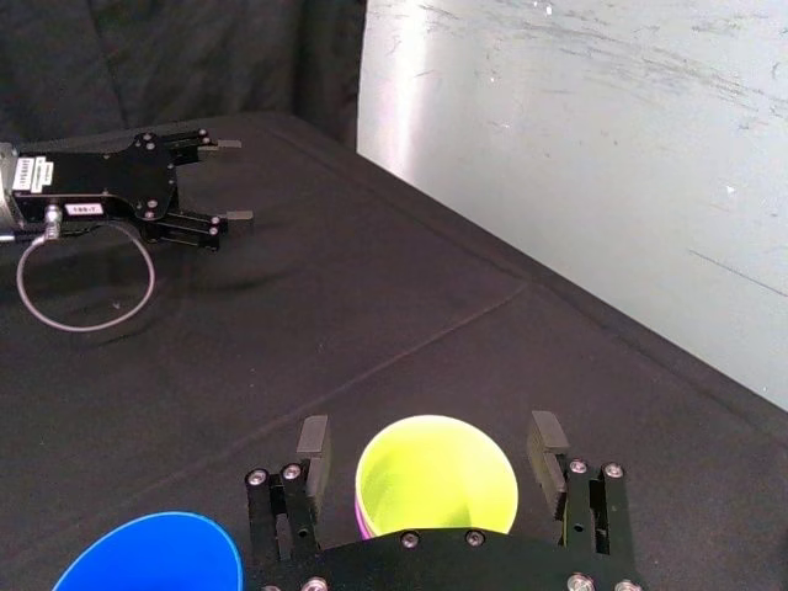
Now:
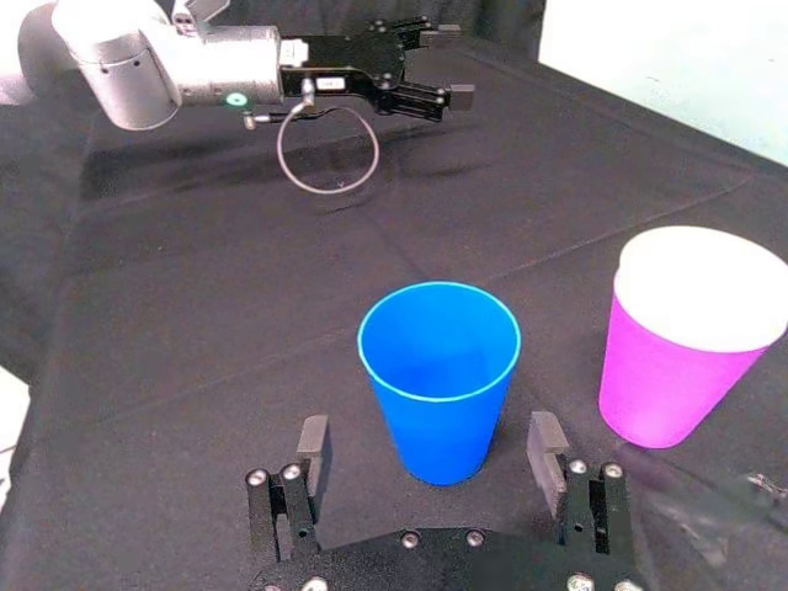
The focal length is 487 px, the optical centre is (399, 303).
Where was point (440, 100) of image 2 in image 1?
[214, 230]
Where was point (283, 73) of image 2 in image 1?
[19, 199]
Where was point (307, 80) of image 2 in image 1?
[52, 207]
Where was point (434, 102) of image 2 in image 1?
[207, 233]
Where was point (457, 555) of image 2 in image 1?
on the gripper
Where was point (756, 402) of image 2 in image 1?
hidden
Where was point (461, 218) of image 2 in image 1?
[251, 345]
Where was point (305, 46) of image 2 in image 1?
[50, 166]
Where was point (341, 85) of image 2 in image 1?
[98, 210]
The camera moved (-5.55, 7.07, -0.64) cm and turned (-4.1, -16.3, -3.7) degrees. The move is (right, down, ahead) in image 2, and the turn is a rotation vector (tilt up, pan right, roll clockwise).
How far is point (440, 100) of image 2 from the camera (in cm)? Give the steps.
In image 1: (214, 230)
Lens distortion: small
Corrected for the turn = (214, 230) rotated by (4.1, 16.3, 3.7) degrees = (365, 192)
Shift in y = 192 - 100 = 92 px
Pixels from centre = 192 - 303 = -111 px
Depth = (focal length * move down - pixels from centre * move ahead) / shift = (487 * 7.07 - (-111) * (-0.64)) / 92 = (3443.09 - 71.04) / 92 = 3372.05 / 92 = 36.7 cm
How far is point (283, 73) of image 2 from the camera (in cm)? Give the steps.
In image 1: (19, 199)
Lens distortion: small
Corrected for the turn = (19, 199) rotated by (4.1, 16.3, 3.7) degrees = (208, 164)
Shift in y = 164 - 73 = 91 px
Pixels from centre = 164 - 303 = -139 px
Depth = (focal length * move down - pixels from centre * move ahead) / shift = (487 * 7.07 - (-139) * (-0.64)) / 91 = (3443.09 - 88.96) / 91 = 3354.13 / 91 = 36.9 cm
